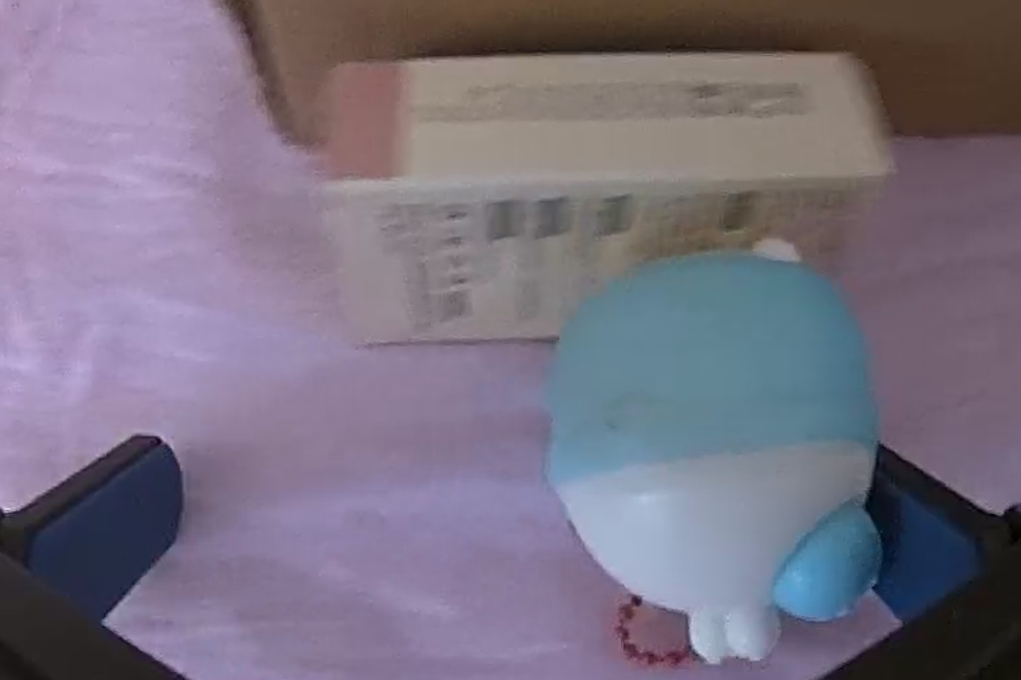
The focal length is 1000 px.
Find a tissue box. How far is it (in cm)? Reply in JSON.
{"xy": [490, 190], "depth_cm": 13.2}
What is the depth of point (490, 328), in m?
0.156
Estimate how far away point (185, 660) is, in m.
0.134
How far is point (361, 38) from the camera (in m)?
0.149
